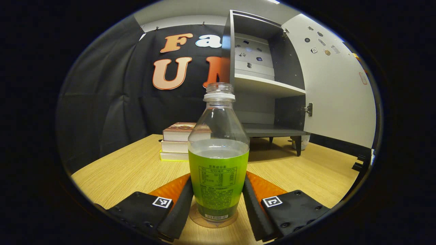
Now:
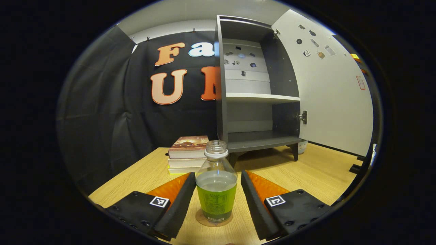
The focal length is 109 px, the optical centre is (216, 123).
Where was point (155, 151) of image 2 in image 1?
[148, 137]
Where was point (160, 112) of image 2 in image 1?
[159, 98]
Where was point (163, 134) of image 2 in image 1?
[158, 121]
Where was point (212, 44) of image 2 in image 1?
[220, 37]
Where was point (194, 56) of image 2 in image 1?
[200, 46]
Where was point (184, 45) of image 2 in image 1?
[192, 35]
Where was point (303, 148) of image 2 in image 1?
[305, 144]
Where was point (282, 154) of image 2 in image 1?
[284, 150]
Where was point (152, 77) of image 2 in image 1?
[155, 63]
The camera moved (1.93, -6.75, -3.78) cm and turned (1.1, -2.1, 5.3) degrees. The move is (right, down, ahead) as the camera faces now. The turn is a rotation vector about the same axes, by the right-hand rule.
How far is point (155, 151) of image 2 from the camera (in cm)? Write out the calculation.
Match in image 1: (148, 137)
Lens distortion: too large to triangulate
Depth ≈ 66.7 cm
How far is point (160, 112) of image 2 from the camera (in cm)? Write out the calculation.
Match in image 1: (159, 98)
Lens distortion: too large to triangulate
Depth ≈ 79.6 cm
